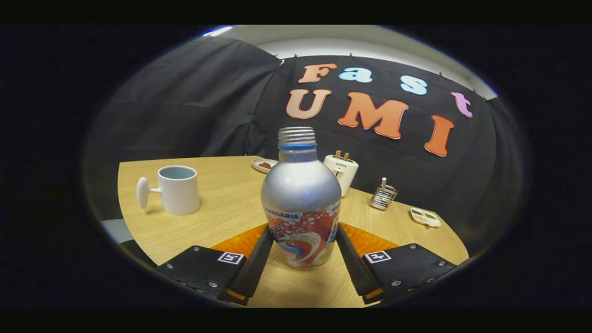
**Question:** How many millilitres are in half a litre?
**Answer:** 500 millilitres

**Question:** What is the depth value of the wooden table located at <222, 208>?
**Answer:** 11.8 inches.

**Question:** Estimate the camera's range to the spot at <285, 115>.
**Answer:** 37.3 inches.

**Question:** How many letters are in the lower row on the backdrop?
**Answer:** Three letters

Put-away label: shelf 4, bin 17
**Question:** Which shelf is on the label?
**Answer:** Shelf 4

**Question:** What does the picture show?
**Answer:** A gripper is around a silver bottle on a wooden table, with a white mug and other items nearby and colourful letters on a black backdrop.

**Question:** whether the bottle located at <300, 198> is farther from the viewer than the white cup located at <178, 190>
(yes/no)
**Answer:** No.

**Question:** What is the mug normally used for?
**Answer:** It is used for drinking hot drinks such as tea or coffee.

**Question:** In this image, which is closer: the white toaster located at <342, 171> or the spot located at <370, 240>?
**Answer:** The spot located at <370, 240>.

